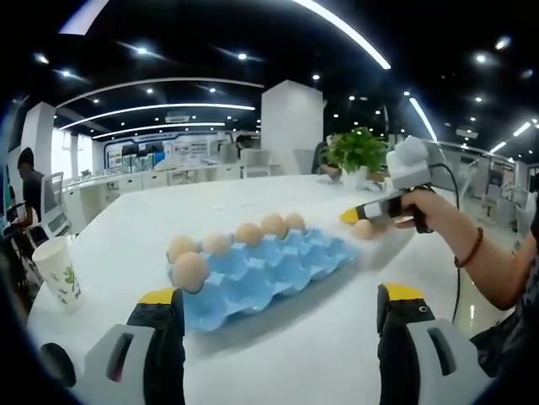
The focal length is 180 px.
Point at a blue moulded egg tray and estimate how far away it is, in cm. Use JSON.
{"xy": [248, 276], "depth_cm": 17.6}
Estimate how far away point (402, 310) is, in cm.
6.3
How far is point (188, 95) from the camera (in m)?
3.764
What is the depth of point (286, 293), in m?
0.167
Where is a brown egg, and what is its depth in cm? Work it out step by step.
Position in the image: (249, 234)
Opposite edges: (236, 230), (262, 237)
Apparent size = √((262 − 236)² + (237 − 230)²) = 27 px
Physical size ≈ 3.6 cm
Distance from the camera = focal length × physical size / apparent size = 180 × 3.6 / 27 = 24.0 cm
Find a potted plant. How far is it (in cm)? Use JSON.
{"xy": [358, 152], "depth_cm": 79.3}
